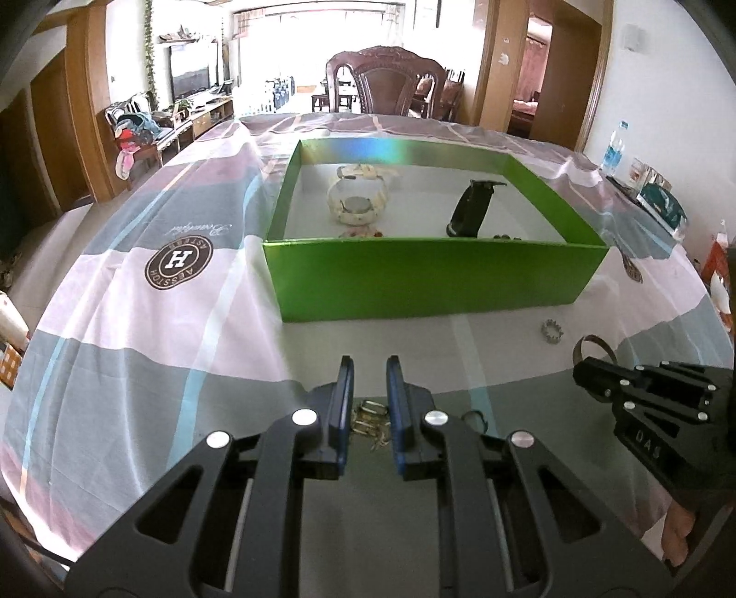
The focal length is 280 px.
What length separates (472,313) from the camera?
0.220 metres

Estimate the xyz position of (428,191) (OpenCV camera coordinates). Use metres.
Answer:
(0.080, -0.132, 0.354)

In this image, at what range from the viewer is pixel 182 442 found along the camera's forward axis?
5.17 inches

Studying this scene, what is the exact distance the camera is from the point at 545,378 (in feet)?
0.590

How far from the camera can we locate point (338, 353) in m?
0.189

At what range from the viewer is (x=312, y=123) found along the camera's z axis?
59.8 centimetres

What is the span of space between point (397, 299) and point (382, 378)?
5.5 cm

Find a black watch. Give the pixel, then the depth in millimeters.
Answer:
[468,207], 240 millimeters

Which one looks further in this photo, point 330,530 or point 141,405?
point 141,405

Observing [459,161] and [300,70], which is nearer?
[459,161]

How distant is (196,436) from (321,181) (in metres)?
0.298

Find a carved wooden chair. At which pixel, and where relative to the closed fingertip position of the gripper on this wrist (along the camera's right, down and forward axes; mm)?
(386, 83), offset (68, -814, 719)

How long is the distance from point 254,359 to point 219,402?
40 millimetres

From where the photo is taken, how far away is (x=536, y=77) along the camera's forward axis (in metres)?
3.386

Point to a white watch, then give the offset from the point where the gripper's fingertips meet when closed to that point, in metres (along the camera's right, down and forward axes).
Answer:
(356,197), offset (-0.012, -0.133, 0.156)

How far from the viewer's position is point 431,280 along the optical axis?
184mm

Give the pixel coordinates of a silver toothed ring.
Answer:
(552, 330)

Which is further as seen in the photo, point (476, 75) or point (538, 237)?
point (476, 75)

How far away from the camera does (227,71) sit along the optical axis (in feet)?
11.904

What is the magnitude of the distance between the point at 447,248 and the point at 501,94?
7.953 ft

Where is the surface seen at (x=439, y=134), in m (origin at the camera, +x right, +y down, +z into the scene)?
(0.172, -0.378, 0.593)

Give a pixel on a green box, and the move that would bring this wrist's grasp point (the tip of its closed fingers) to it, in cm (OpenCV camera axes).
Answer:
[432,280], offset (4.3, -4.2, 5.4)
